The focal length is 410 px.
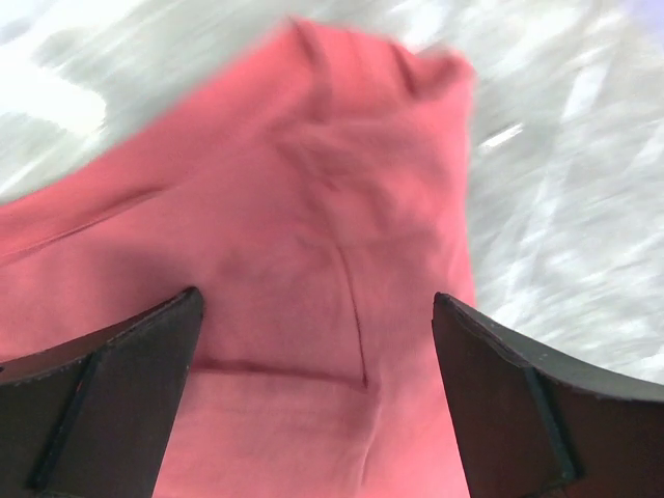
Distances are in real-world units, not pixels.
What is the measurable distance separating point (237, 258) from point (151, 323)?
0.05 meters

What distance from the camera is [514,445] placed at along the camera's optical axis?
0.265 ft

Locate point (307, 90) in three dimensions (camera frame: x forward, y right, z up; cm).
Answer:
(14.5, -0.8, 5.8)

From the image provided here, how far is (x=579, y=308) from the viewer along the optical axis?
244 millimetres

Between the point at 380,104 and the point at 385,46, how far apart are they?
0.073 feet

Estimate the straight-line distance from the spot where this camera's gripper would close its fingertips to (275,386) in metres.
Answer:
0.04

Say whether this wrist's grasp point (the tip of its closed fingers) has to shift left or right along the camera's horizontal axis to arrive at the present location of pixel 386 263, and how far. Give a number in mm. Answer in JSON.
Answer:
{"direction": "right", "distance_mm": 30}

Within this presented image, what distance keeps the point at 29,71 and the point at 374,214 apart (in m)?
0.12

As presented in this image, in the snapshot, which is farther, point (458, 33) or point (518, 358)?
point (458, 33)

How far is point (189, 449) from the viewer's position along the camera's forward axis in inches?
6.01

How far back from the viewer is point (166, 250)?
5.57 inches

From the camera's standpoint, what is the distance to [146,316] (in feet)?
0.37

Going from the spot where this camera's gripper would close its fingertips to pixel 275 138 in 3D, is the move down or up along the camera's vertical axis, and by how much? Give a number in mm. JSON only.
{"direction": "up", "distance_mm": 59}

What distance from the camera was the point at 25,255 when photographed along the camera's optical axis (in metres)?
0.12

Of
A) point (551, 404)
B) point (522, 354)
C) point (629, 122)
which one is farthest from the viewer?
point (629, 122)

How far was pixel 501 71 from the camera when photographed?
0.586 ft

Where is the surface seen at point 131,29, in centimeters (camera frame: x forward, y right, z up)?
(12.3, -6.1, 6.8)

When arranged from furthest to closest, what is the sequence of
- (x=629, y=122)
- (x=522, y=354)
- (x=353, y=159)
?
(x=629, y=122) > (x=353, y=159) > (x=522, y=354)

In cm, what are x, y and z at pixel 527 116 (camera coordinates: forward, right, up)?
(19.1, 9.3, 6.4)

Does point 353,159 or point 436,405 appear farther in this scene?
point 436,405

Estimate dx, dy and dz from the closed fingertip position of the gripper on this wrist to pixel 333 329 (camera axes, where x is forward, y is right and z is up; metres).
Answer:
(0.024, 0.007, -0.015)

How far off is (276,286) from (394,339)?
60 mm

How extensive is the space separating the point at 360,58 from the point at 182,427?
153 mm

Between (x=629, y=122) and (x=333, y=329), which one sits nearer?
(x=333, y=329)

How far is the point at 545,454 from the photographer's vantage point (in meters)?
0.07

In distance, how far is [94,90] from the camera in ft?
0.41
